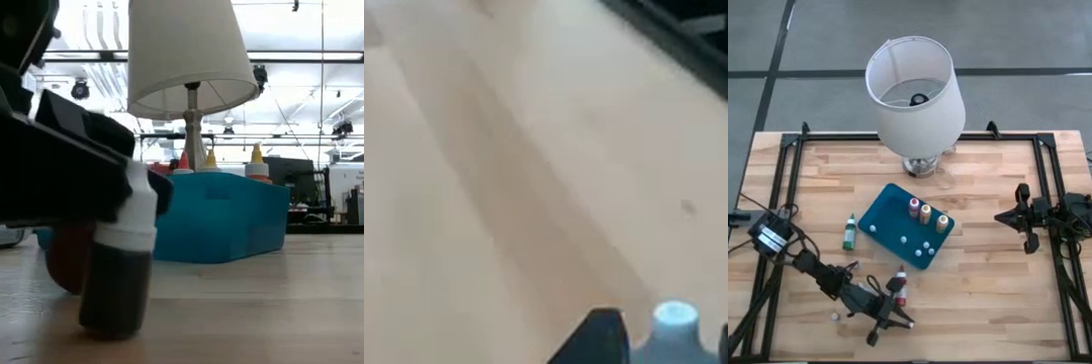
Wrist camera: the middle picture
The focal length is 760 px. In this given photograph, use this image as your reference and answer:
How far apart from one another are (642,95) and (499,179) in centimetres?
7.0

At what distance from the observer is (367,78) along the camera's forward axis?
27.6 cm

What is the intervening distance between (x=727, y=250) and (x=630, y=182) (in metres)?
0.039

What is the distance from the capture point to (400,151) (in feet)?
0.764

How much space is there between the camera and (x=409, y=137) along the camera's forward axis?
0.787ft

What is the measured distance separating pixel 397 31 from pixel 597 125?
10.9cm

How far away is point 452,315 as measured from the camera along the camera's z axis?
0.172 meters

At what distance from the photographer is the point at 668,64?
0.925ft

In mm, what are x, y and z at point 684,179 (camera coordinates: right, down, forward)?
(40, -1, 216)

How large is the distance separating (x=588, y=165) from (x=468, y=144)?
39 millimetres

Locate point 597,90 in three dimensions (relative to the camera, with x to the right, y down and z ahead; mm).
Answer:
(18, -32, 266)

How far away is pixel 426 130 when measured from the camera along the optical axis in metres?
0.244

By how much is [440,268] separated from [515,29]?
0.500 feet

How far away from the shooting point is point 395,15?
32.7cm

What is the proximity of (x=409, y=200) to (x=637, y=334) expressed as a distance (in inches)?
3.09

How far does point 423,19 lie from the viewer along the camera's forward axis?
324mm

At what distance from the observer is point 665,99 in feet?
0.846

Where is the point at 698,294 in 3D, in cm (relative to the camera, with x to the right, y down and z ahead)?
(3.6, 2.6, 17.5)
